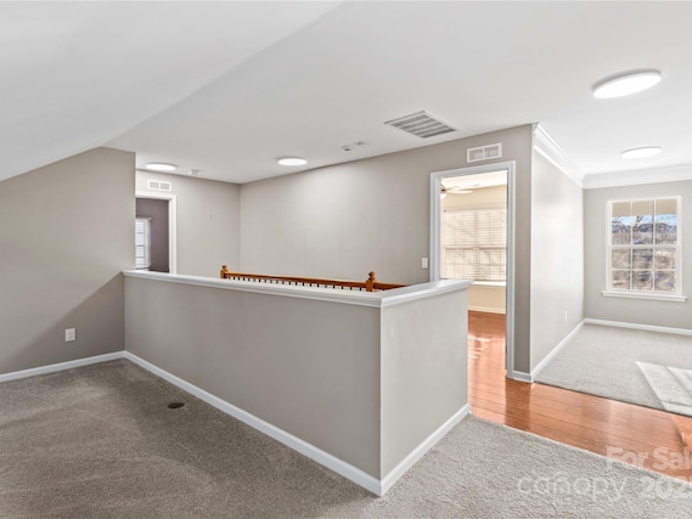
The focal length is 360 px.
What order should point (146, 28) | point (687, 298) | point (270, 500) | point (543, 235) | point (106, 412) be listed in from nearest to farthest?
point (146, 28) → point (270, 500) → point (106, 412) → point (543, 235) → point (687, 298)

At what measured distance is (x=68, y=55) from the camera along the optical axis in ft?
3.56

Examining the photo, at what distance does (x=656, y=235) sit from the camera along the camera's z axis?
17.7ft

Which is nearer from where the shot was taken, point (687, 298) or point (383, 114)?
point (383, 114)

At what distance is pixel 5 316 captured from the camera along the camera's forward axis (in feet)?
11.0

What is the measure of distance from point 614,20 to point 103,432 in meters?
3.89

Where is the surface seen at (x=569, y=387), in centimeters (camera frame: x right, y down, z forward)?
(205, 117, 328)

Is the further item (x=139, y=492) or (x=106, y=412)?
(x=106, y=412)

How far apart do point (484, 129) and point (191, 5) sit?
3.04 meters

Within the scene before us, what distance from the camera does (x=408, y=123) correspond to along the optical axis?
11.0 feet

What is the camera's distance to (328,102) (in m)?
2.87

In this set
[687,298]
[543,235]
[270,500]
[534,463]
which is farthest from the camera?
[687,298]

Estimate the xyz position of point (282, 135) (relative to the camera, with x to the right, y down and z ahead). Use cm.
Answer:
(-67, -130, 373)

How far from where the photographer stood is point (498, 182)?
21.7ft

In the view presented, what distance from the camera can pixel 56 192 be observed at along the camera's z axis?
3617 mm

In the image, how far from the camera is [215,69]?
2.05m

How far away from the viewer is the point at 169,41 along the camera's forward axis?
137cm

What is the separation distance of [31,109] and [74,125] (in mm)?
760

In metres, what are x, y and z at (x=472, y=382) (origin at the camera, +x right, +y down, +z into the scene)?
(1.22, 1.18, 3.44)

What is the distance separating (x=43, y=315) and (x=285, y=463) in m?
3.17

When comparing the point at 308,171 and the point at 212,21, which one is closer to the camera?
the point at 212,21

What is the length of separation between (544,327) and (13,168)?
16.5ft

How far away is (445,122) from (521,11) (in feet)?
5.10
